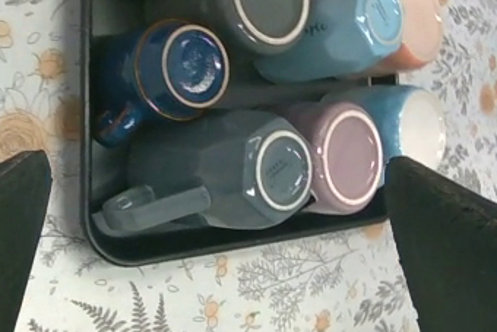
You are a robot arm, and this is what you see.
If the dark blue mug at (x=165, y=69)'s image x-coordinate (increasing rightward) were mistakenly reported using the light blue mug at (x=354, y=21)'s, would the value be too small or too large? too large
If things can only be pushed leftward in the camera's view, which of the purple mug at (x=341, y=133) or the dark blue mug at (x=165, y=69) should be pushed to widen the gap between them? the dark blue mug
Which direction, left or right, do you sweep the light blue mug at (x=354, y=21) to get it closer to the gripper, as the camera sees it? left
